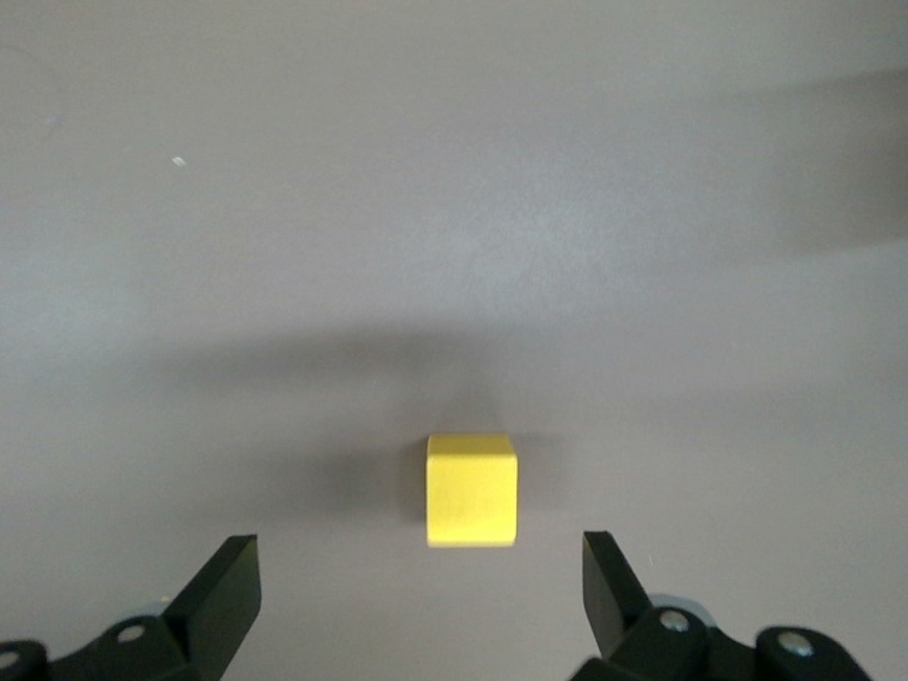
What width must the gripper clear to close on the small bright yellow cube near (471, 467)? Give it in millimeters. 48 millimeters, roughly.
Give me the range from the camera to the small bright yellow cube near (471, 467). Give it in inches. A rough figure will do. Estimated at 12 inches.
